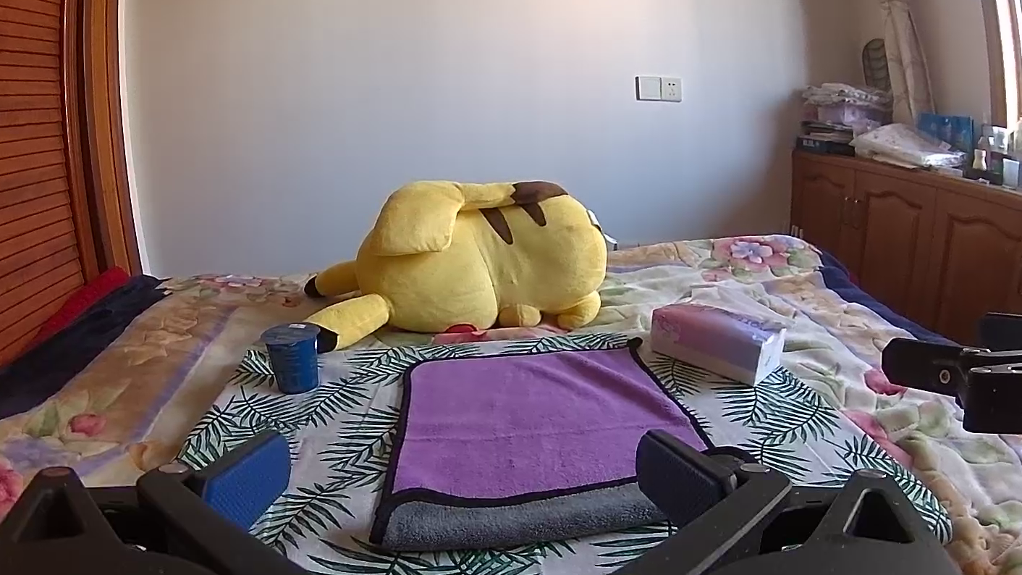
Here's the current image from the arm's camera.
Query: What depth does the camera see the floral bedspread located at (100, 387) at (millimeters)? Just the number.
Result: 567
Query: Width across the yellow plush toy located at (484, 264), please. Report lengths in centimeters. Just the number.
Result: 22.3
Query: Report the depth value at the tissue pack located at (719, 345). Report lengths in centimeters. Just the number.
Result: 57.9
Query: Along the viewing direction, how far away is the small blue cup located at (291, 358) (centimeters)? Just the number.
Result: 57.8
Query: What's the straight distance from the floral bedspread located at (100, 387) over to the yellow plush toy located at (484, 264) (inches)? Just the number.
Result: 22.4
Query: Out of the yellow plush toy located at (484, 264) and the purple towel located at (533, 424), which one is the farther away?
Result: yellow plush toy
